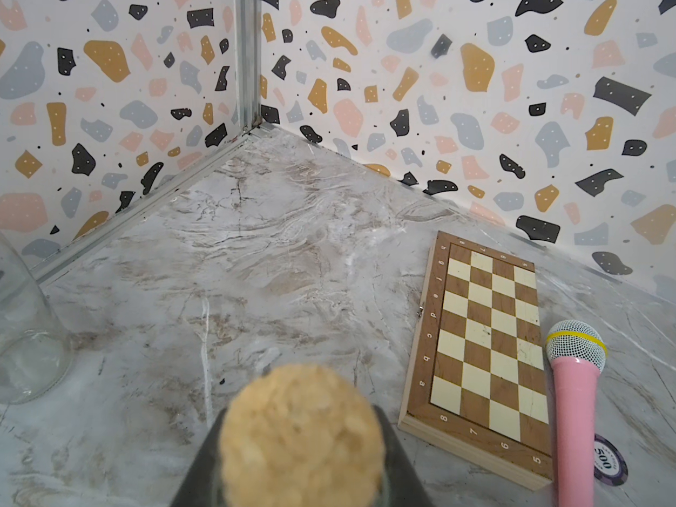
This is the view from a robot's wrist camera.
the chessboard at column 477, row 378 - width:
13 centimeters
